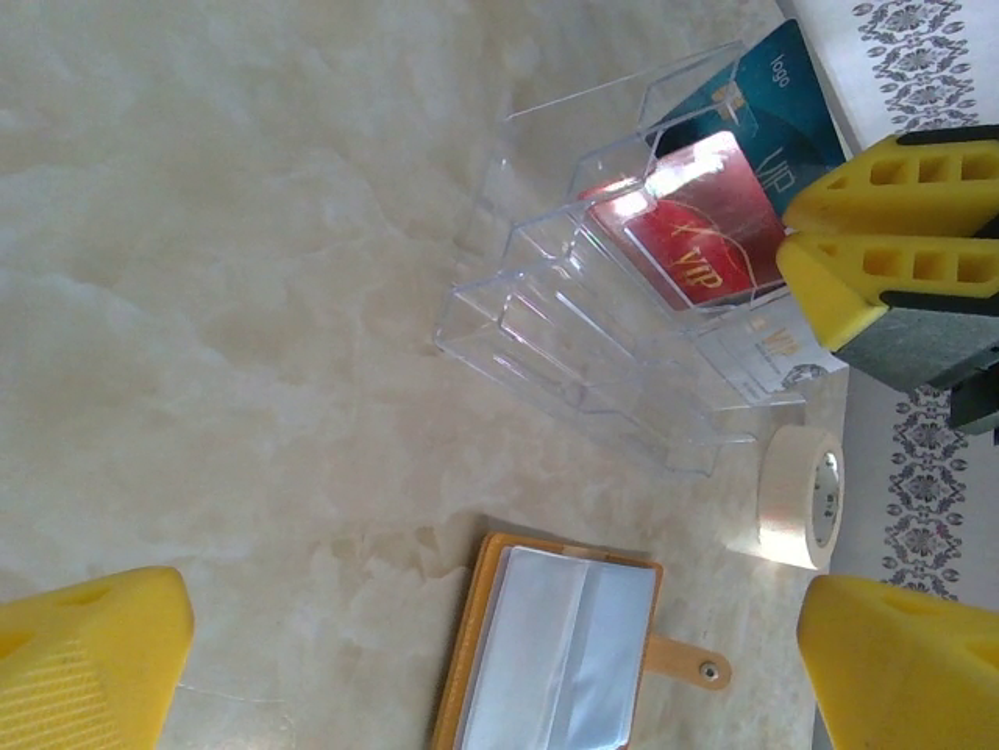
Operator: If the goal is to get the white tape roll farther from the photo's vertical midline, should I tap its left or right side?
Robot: left
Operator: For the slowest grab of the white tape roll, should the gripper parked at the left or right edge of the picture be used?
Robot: left
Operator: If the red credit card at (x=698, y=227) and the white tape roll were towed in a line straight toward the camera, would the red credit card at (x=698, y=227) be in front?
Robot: yes
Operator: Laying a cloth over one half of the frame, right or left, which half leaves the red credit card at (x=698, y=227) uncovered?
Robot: left
